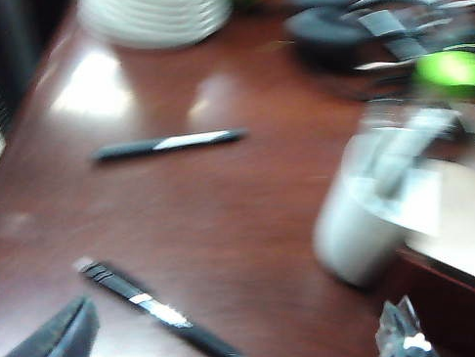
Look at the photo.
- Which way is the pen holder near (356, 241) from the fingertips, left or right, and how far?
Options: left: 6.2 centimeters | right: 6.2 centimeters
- right: 6.2 centimeters
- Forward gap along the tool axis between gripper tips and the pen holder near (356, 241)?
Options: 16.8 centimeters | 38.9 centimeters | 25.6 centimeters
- 16.8 centimeters
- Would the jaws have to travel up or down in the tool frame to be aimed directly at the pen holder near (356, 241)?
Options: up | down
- down
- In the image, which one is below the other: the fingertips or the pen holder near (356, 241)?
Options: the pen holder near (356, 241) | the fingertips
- the fingertips
